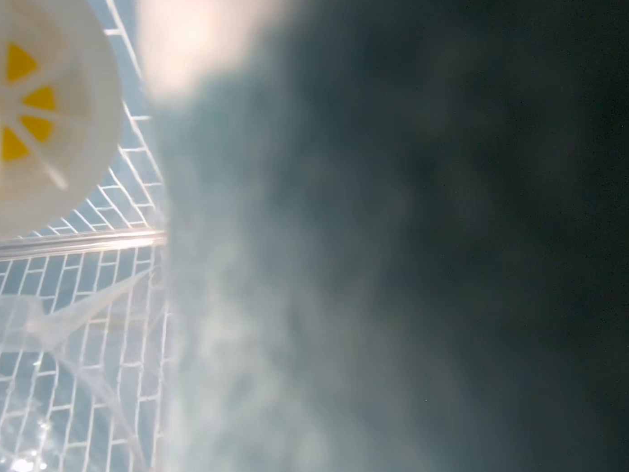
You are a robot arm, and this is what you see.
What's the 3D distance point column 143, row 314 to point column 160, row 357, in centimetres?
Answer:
9.6 centimetres
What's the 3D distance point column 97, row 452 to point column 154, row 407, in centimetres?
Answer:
10.8 centimetres
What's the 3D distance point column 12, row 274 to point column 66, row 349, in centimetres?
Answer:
22.7 centimetres
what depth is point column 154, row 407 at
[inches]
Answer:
21.7 inches
